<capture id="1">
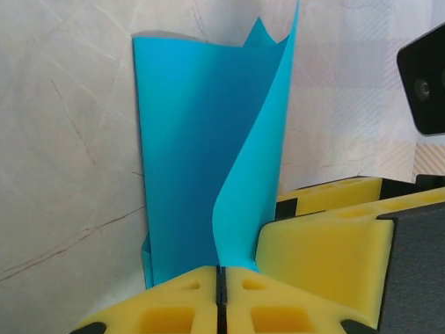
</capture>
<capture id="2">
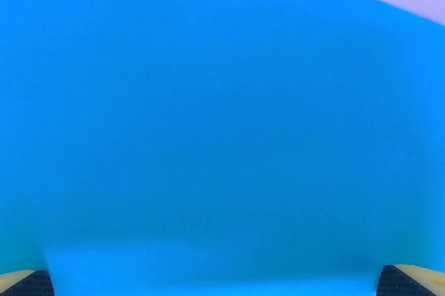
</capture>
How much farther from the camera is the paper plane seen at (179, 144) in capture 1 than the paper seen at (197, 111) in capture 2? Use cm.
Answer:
2.0
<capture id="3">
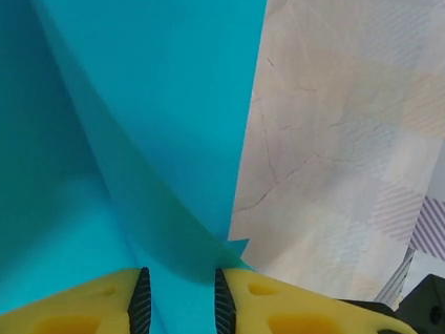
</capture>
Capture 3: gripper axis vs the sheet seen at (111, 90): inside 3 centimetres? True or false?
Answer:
False
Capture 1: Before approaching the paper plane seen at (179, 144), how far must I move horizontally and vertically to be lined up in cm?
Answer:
left 1.2; up 3.1
